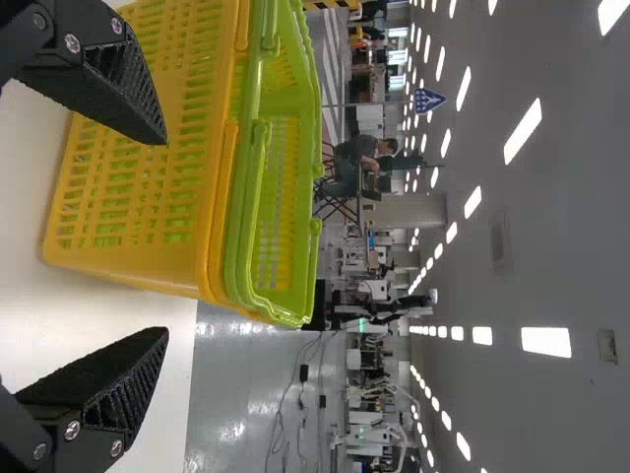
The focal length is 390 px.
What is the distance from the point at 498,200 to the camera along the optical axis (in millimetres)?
5458

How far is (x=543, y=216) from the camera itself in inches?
160.73

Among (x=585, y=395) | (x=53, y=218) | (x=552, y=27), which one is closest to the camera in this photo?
(x=53, y=218)

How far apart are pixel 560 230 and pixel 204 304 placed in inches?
133.04

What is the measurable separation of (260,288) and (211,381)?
2.02 metres

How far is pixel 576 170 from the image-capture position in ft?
11.20

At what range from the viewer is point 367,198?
5.17 m

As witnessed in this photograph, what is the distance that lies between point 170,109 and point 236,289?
178mm

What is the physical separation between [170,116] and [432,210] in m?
8.21

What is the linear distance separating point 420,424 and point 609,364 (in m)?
6.42

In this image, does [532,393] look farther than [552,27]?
Yes

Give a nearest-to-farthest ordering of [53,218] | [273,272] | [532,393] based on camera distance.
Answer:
1. [53,218]
2. [273,272]
3. [532,393]

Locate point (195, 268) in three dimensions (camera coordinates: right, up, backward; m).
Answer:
(-0.089, -0.025, -0.280)

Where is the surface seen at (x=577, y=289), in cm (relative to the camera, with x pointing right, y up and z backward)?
(230.5, -49.3, -343.6)

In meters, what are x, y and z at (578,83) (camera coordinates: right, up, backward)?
(2.252, 1.316, -3.341)

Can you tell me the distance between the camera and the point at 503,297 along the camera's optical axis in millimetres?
5364

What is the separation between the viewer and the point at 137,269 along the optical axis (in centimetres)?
30.6

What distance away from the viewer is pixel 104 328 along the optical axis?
435 millimetres

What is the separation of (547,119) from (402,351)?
599.2 centimetres

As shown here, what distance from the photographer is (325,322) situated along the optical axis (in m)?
4.50

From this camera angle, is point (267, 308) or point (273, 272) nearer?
point (267, 308)

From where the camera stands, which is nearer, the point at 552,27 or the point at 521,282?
the point at 552,27

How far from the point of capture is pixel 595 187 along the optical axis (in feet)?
10.25
